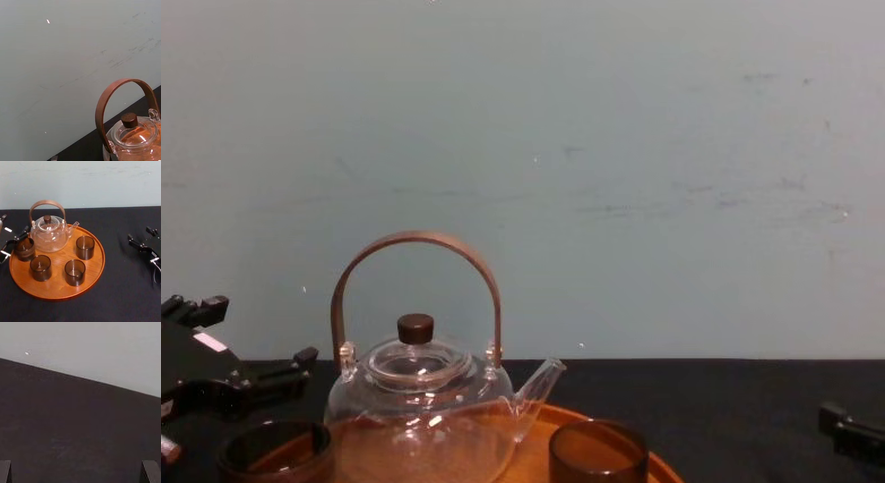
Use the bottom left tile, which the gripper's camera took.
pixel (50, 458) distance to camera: 303 millimeters.
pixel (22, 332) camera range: 439 millimeters.
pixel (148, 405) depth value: 389 millimeters.
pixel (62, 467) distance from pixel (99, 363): 172 millimeters.
